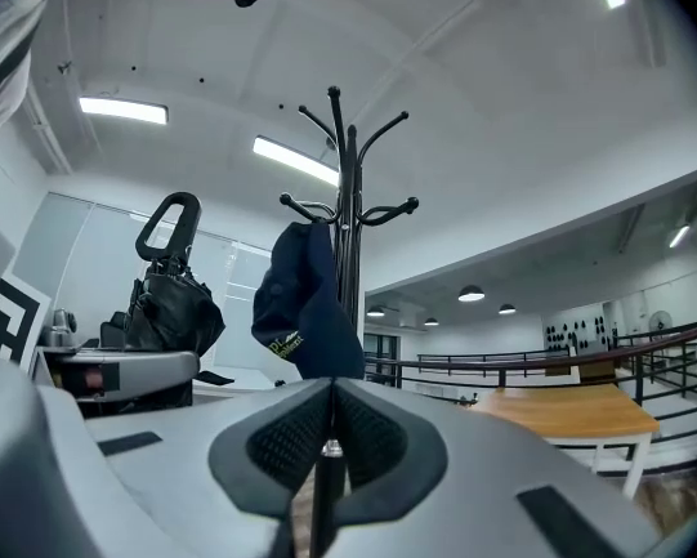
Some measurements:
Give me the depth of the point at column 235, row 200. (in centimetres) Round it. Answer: 269 centimetres
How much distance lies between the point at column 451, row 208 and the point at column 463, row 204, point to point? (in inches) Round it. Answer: 7 inches
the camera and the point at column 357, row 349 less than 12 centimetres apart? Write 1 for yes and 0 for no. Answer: 0
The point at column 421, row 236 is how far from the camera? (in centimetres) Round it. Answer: 285 centimetres
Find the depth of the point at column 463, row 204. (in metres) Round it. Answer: 2.33 metres
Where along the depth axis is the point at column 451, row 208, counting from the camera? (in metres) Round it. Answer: 2.47 metres
